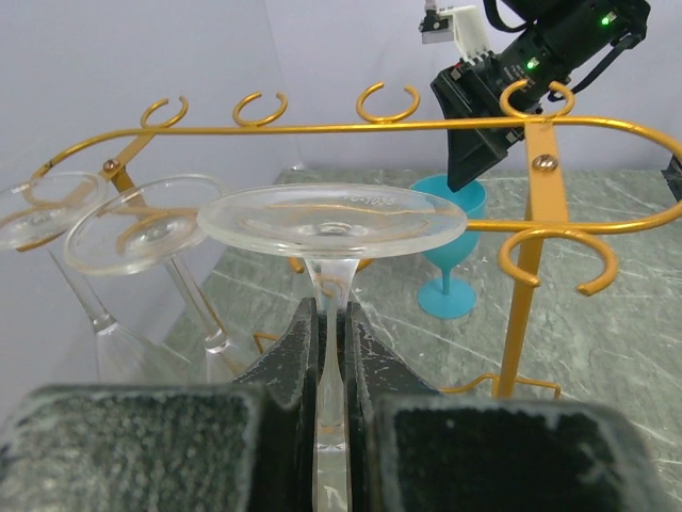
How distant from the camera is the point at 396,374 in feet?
0.27

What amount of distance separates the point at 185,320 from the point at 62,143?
0.28 m

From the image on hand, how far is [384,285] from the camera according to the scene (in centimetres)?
60.0

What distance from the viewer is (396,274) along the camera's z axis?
61.3 centimetres

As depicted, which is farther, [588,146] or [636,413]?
[588,146]

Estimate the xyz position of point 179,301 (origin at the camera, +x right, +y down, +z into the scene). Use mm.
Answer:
(-239, 64, 621)

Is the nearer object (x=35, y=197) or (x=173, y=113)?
(x=35, y=197)

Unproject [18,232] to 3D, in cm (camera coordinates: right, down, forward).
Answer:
(-15.0, -1.2, 19.3)

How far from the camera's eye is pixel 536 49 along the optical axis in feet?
1.17

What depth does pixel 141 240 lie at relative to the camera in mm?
172

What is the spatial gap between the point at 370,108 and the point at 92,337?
621 mm

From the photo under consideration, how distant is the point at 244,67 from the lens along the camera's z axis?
71.3 cm

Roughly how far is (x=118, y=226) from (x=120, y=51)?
0.40m

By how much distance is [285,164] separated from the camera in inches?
35.62

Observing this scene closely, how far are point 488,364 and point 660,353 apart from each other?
183 millimetres

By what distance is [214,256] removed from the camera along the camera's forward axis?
0.69 meters

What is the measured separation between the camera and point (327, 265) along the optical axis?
117 mm

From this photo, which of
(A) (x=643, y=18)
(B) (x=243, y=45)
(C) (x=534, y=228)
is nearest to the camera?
(C) (x=534, y=228)

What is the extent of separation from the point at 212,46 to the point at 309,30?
20.6 cm

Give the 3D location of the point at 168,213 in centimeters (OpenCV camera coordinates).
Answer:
(-7.6, -2.0, 18.6)

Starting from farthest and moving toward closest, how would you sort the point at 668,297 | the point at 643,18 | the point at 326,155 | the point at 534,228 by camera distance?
the point at 326,155
the point at 668,297
the point at 643,18
the point at 534,228

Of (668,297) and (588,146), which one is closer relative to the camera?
(668,297)

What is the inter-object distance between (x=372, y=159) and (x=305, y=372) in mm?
850
